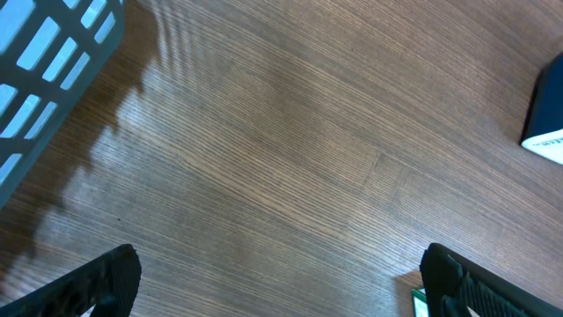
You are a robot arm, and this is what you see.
Given pixel <34, 147> and pixel <527, 288>, return the one closer to the camera.
=> pixel <34, 147>
Tell which is farther away: pixel <252, 158> or pixel <543, 84>.
=> pixel <543, 84>
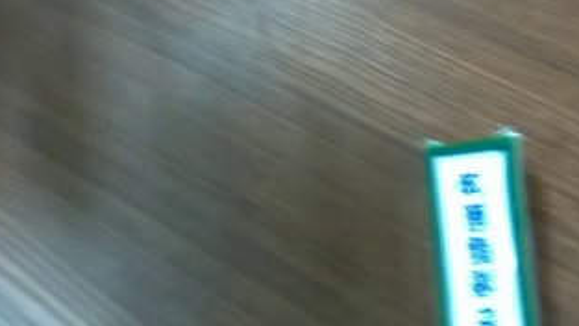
Given pixel <467, 113> and pixel <32, 87>, return the one closer to the camera.
=> pixel <467, 113>
Tell which is farther away: pixel <69, 78> or pixel <498, 306>.
=> pixel <69, 78>
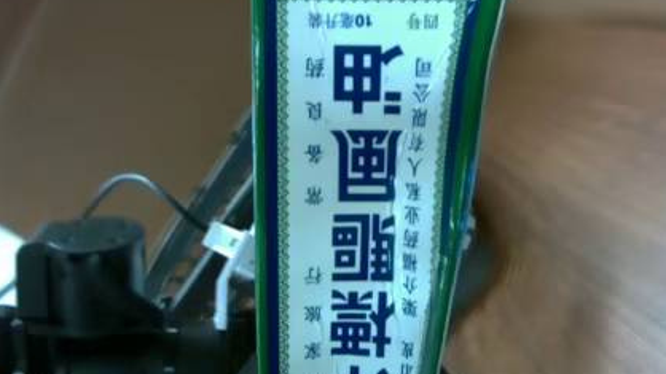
Given pixel <123, 295> and pixel <297, 86>, return the one closer to the camera.
=> pixel <297, 86>
Tell which is farther away: pixel <609, 296> or pixel <145, 102>.
=> pixel <145, 102>
